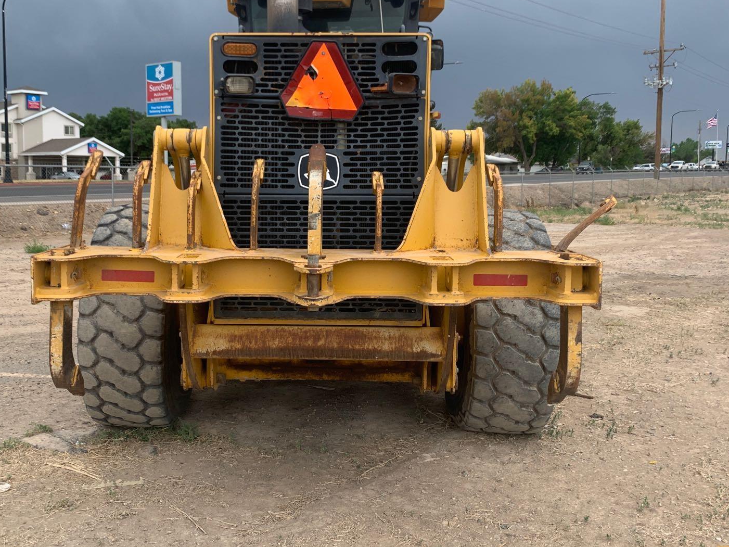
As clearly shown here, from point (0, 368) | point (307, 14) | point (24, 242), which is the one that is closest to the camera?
point (307, 14)

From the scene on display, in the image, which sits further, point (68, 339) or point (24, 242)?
point (24, 242)

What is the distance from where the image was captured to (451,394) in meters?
4.68

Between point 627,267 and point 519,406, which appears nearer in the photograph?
point 519,406

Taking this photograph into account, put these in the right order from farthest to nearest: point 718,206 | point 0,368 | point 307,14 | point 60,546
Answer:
point 718,206, point 0,368, point 307,14, point 60,546

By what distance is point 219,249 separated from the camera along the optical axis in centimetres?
381

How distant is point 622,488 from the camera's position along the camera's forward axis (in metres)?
3.93

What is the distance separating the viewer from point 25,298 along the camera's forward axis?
8.89m

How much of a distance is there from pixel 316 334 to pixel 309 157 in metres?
0.89

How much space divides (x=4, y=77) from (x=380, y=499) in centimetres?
3561

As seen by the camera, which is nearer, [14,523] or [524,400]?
[14,523]

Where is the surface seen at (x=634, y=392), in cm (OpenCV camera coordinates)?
(198, 87, 560)

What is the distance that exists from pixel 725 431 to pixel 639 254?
9546 mm

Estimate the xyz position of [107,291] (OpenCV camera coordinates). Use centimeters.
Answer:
(-115, 8, 322)

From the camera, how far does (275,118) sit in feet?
13.6

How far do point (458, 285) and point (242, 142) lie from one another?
1.62m

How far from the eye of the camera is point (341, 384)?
5.59 metres

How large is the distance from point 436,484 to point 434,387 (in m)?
0.65

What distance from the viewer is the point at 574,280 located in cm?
325

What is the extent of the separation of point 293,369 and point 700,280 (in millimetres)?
8319

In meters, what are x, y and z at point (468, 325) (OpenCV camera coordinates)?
(0.58, 0.29, 4.17)

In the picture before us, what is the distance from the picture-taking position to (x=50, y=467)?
392cm

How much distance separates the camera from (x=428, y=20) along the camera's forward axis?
5690 millimetres
